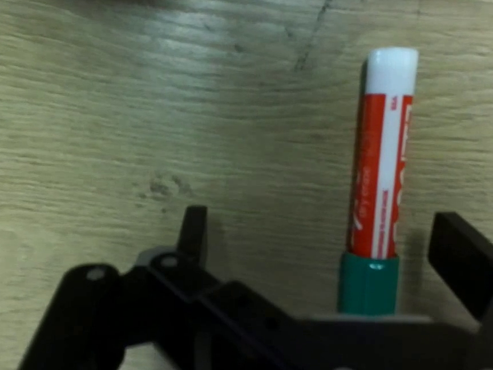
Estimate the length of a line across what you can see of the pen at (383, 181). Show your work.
Physical size ≈ 1.9 cm
Edges: (353, 178), (402, 183)
Size in the image = √((402 − 353)² + (183 − 178)²) = 49 px
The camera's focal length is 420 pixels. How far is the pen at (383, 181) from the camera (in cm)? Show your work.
Distance from the camera = focal length × physical size ÷ size in the image = 420 × 1.9 ÷ 49 = 16.3 cm
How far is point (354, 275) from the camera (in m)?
0.167
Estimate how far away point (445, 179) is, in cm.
17.6
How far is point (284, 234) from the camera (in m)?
0.173
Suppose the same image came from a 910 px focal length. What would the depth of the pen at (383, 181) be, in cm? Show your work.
Distance from the camera = focal length × physical size ÷ size in the image = 910 × 1.9 ÷ 49 = 35.3 cm
